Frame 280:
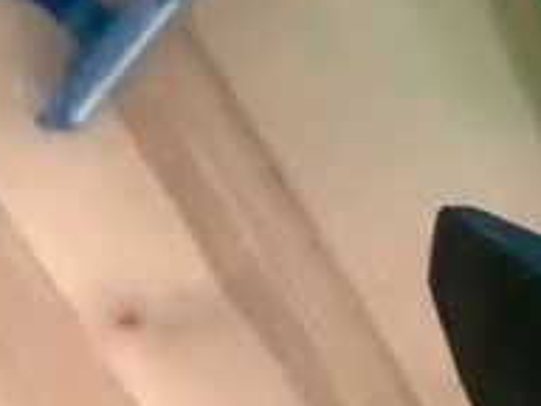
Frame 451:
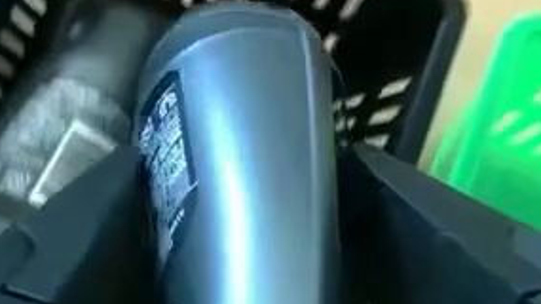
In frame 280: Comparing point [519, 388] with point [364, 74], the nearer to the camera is point [519, 388].
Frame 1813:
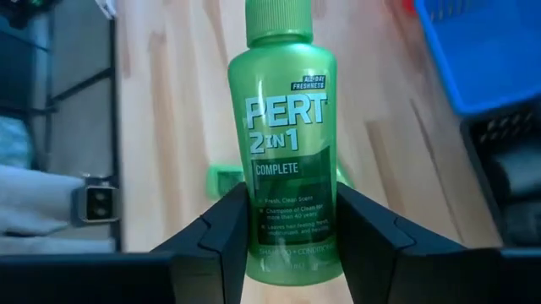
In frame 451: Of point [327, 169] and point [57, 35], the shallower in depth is point [327, 169].
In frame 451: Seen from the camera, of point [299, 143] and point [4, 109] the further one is point [4, 109].
